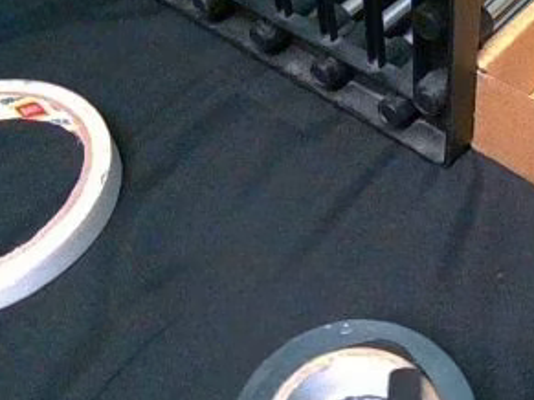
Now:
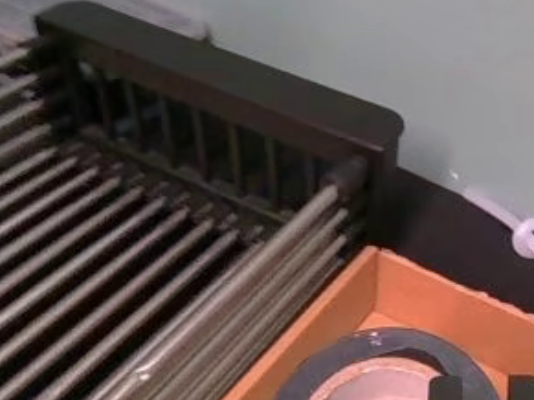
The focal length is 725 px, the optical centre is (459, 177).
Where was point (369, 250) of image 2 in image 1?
out of view
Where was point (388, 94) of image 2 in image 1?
out of view
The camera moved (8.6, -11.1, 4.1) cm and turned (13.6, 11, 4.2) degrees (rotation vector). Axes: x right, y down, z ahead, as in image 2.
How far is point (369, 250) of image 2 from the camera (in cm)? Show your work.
Same point in image 1: out of view, so can't triangulate
Estimated depth ≈ 33.0 cm
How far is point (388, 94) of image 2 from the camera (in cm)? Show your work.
Same point in image 1: out of view, so can't triangulate
Estimated depth ≈ 42.7 cm
